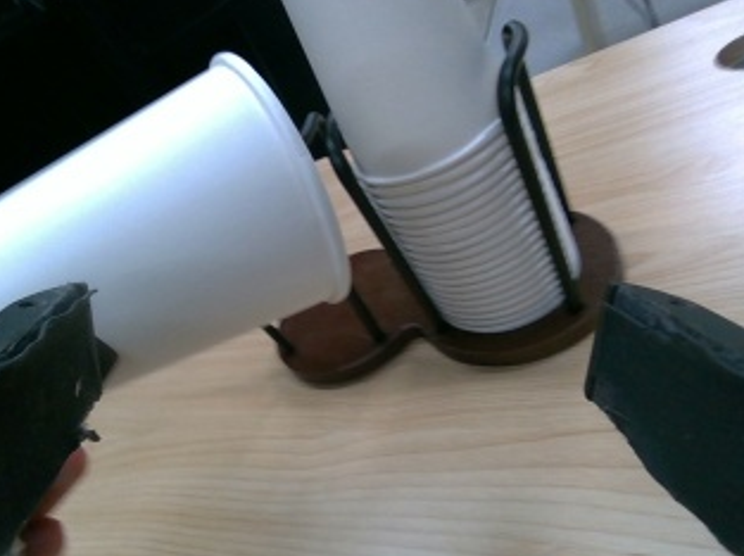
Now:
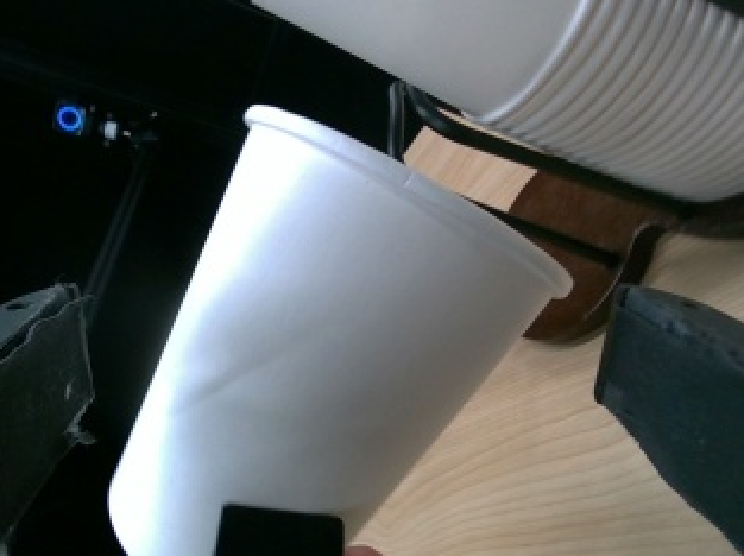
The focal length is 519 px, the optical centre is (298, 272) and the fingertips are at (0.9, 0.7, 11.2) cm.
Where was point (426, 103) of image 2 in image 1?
[336, 139]
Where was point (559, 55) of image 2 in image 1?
[437, 169]
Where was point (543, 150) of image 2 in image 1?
[388, 228]
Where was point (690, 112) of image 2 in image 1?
[481, 260]
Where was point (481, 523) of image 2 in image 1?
[166, 500]
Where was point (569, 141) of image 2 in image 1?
[407, 231]
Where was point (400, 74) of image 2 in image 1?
[330, 103]
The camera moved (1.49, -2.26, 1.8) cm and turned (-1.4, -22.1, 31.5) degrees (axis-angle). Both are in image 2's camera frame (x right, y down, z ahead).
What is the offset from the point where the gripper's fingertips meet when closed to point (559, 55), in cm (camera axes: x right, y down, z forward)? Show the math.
In image 1: (437, 169)
Lens distortion: small
Without the rotation = (437, 169) rotated by (1.4, 22.1, -31.5) degrees = (579, 9)
Shift in y = 9 - 55 = -46 px
Pixels from centre = 9 - 272 = -263 px
Depth = (focal length * move down - pixels from centre * move ahead) / shift = (519 * (-2.26) - (-263) * 1.8) / (-46) = (-1172.94 - (-473.4)) / (-46) = -699.54 / (-46) = 15.2 cm
Right of the camera = (x - centre x) * depth / focal length = (559 - 298) * 15.2 / 519 = 7.6 cm
Down from the camera = (y - centre y) * depth / focal length = (55 - 272) * 15.2 / 519 = -6.4 cm
Offset = (right, down, depth) - fingertips = (7.6, -6.4, 15.2) - (0.9, 0.7, 11.2) = (6.7, -7.1, 4.0) cm
Would closing now pinch that exact spot? no
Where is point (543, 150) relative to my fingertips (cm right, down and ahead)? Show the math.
In image 1: (388, 228)
Lens distortion: small
Without the rotation = (388, 228) rotated by (1.4, 22.1, -31.5) degrees = (562, 103)
Shift in y = 103 - 150 = -47 px
Pixels from centre = 103 - 272 = -169 px
Depth = (focal length * move down - pixels from centre * move ahead) / shift = (519 * (-2.26) - (-169) * 1.8) / (-47) = (-1172.94 - (-304.2)) / (-47) = -868.74 / (-47) = 18.5 cm
Right of the camera = (x - centre x) * depth / focal length = (543 - 298) * 18.5 / 519 = 8.7 cm
Down from the camera = (y - centre y) * depth / focal length = (150 - 272) * 18.5 / 519 = -4.3 cm
Offset = (right, down, depth) - fingertips = (8.7, -4.3, 18.5) - (0.9, 0.7, 11.2) = (7.8, -5.0, 7.3) cm
Would closing now pinch that exact spot? no
